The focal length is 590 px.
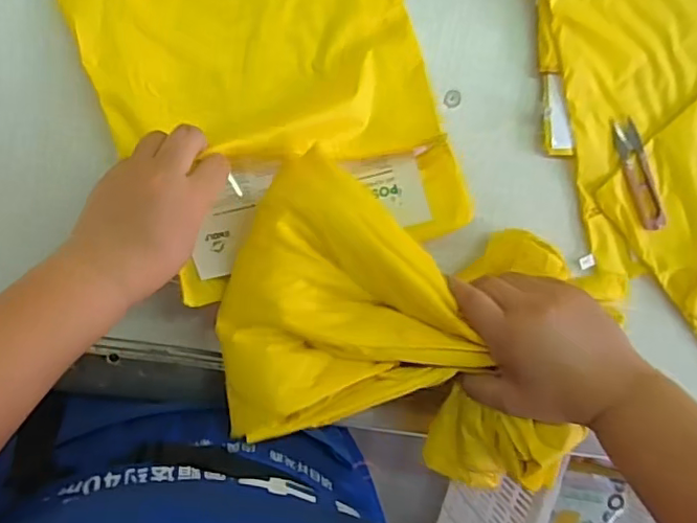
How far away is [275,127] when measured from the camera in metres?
0.45

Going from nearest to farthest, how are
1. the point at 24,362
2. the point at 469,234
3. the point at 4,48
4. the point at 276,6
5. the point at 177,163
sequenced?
1. the point at 24,362
2. the point at 177,163
3. the point at 4,48
4. the point at 276,6
5. the point at 469,234

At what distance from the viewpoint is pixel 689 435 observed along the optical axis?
0.38m

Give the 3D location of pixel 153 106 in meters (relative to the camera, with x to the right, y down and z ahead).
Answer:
(-0.150, -0.118, 0.432)

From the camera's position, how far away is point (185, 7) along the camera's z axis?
0.44 m

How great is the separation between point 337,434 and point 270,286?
0.19m

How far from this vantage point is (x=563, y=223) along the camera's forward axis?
1.804 ft

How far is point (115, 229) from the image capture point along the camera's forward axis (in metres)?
0.35

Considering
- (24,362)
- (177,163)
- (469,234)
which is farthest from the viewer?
(469,234)

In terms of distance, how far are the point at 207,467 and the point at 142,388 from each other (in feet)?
0.49

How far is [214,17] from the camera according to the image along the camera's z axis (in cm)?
44.9

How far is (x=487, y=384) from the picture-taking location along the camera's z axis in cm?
43.9

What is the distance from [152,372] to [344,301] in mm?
178

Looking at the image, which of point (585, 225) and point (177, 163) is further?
point (585, 225)

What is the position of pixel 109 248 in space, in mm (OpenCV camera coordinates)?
(-146, -8, 343)

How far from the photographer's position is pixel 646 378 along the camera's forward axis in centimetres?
39.5

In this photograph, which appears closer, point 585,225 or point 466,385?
point 466,385

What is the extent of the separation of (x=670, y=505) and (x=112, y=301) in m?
0.35

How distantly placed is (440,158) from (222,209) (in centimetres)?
17.7

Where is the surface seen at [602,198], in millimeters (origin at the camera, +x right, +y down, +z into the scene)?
(216, -56, 553)

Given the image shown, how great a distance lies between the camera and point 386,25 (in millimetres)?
480

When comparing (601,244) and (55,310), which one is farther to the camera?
(601,244)

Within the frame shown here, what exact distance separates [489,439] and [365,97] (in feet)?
0.91
